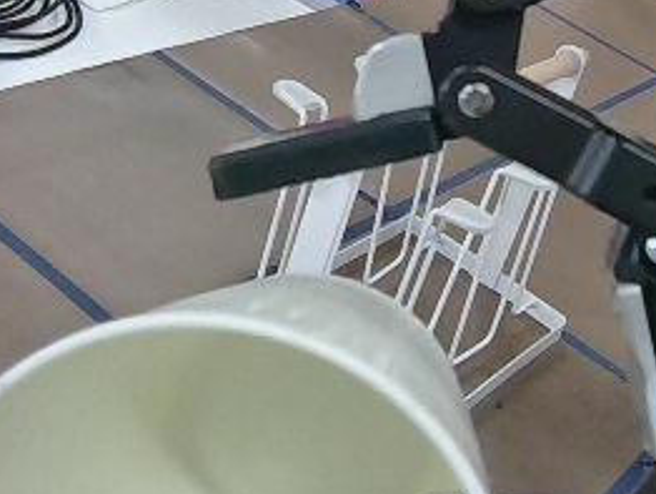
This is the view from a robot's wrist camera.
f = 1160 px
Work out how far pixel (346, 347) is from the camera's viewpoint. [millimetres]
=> 153
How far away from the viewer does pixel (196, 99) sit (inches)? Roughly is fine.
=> 34
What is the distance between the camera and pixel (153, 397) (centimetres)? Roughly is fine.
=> 21
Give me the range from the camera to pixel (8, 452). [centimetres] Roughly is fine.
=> 18
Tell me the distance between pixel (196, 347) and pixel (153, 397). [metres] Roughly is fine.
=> 0.01
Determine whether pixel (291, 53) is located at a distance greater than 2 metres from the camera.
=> no
